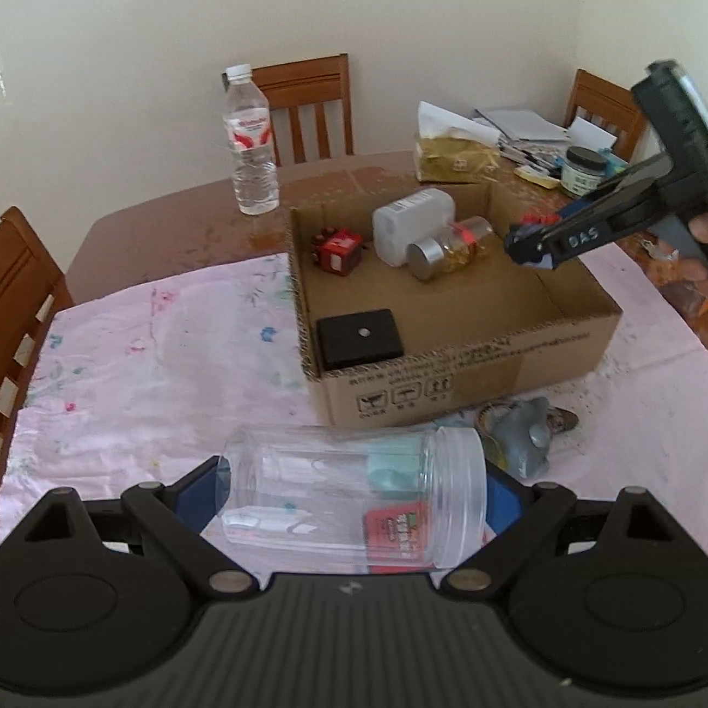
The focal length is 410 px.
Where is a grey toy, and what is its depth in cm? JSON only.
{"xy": [524, 436], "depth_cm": 24.0}
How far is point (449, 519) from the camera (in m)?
0.123
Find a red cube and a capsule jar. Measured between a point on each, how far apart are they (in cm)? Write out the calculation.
Red cube: at (337, 255), depth ≈ 39.5 cm
Capsule jar: at (450, 248), depth ≈ 38.0 cm
Offset in the image plane ≈ 11.2 cm
Depth offset = 39.5 - 38.0 = 1.5 cm
Total distance = √(offset in the image plane² + depth offset²) = √(11.2² + 1.5²) = 11.3 cm
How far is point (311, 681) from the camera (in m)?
0.039
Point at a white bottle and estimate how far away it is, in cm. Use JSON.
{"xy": [412, 224], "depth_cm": 38.5}
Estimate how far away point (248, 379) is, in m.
0.346
